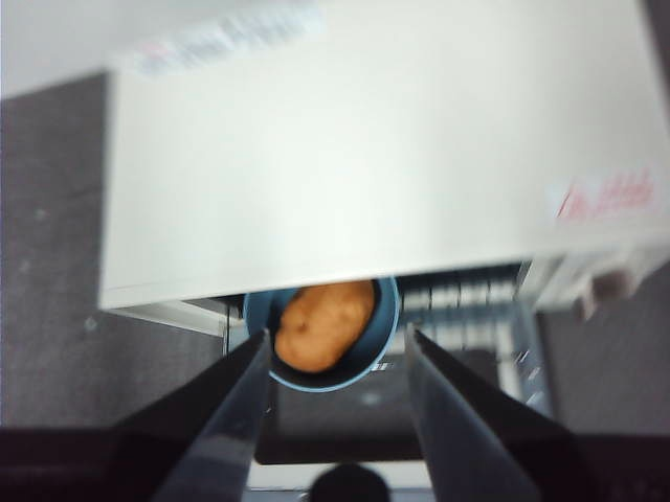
- What depth would a depth sensor at the camera report for the potato @ <325, 324>?
- Roughly 34 cm
- gripper axis vs the potato @ <325, 324>: inside 5 cm? Return a boolean.
- False
